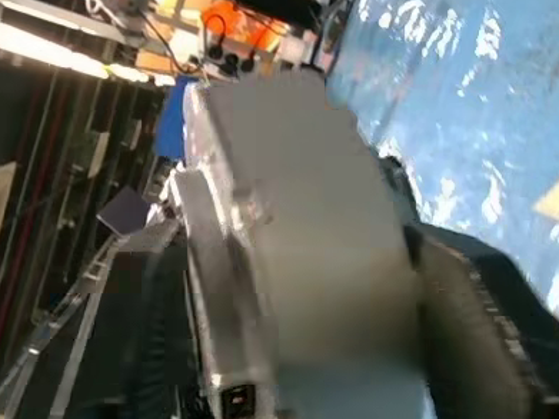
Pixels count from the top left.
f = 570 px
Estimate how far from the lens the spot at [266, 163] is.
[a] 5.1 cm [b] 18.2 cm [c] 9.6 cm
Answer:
c
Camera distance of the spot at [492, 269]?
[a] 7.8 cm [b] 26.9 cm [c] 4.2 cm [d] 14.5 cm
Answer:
a
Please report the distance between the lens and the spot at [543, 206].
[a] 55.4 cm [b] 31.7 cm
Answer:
b
